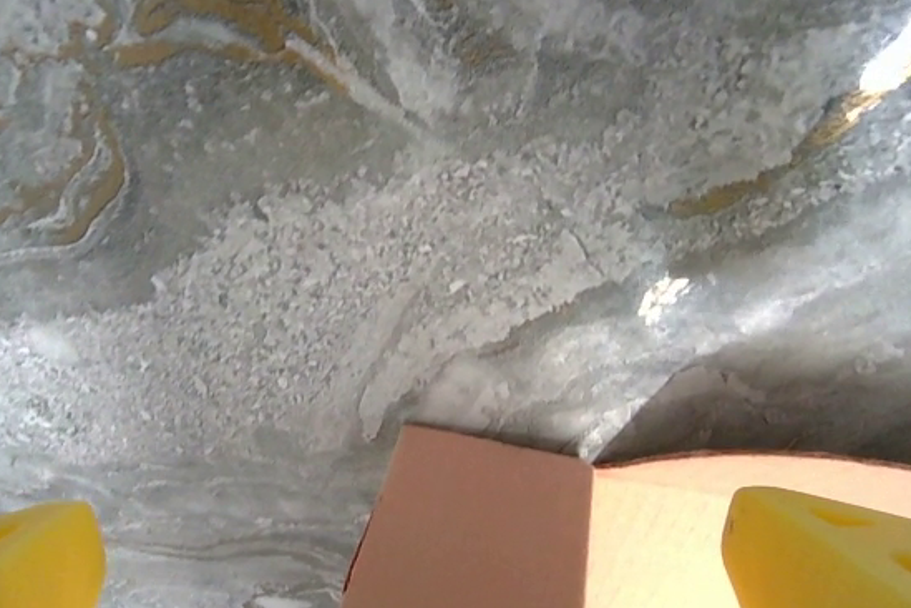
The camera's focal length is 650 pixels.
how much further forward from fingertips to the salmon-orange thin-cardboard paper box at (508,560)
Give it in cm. Around 1.6 centimeters forward.
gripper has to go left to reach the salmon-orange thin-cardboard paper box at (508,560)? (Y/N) N
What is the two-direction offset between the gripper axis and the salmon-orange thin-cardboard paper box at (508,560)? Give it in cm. The gripper should go 1.8 centimeters right and 2.5 centimeters down.
